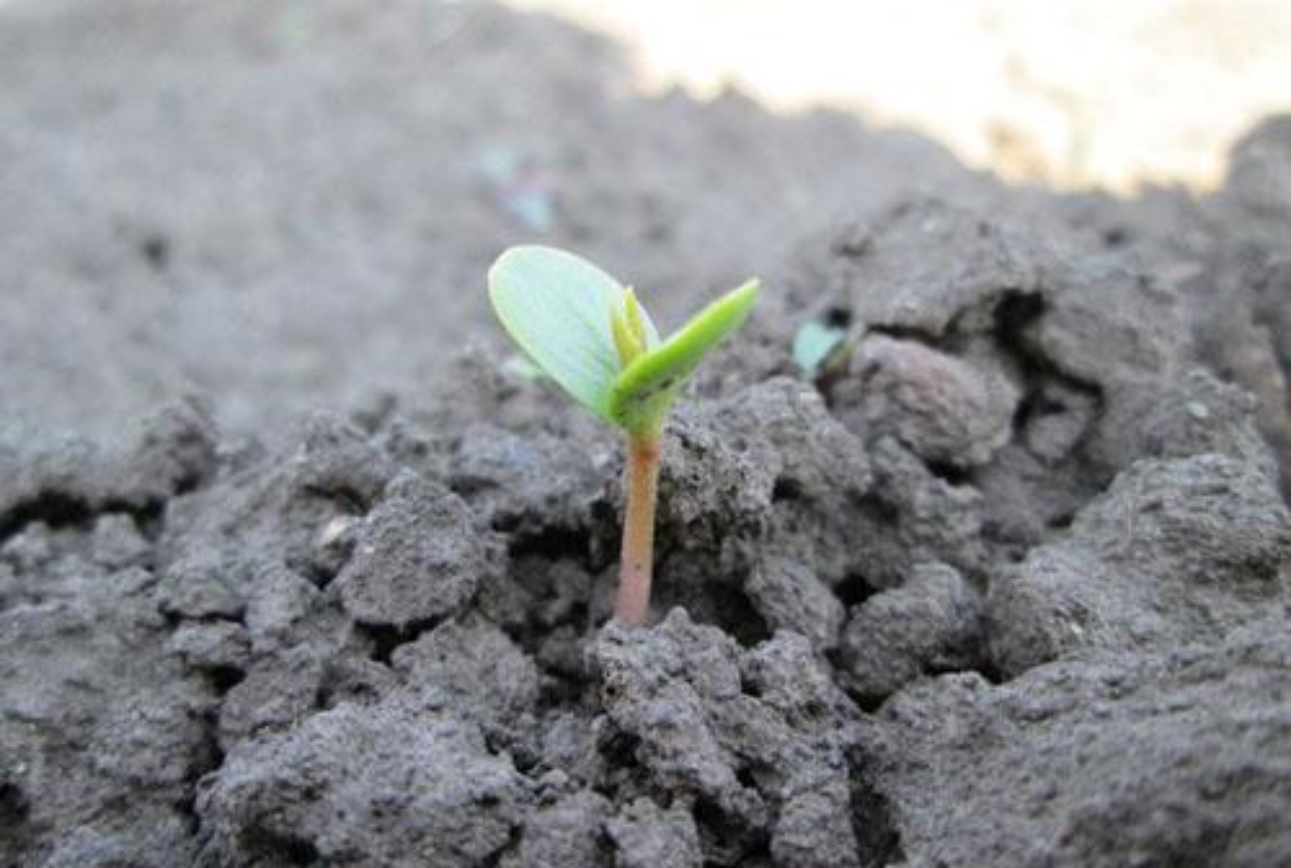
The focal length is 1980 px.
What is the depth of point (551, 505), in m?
0.248
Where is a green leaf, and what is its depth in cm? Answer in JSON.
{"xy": [561, 319], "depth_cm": 21.4}
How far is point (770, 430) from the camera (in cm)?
24.9
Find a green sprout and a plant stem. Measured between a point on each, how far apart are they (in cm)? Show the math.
Green sprout: at (610, 370), depth ≈ 21.2 cm
Plant stem: at (639, 530), depth ≈ 22.4 cm
Difference in the image plane ≈ 1.8 cm
Depth difference = 22.4 − 21.2 = 1.2 cm
Distance = √(difference in the image plane² + depth difference²) = √(1.8² + 1.2²) = 2.2 cm
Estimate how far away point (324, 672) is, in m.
0.229
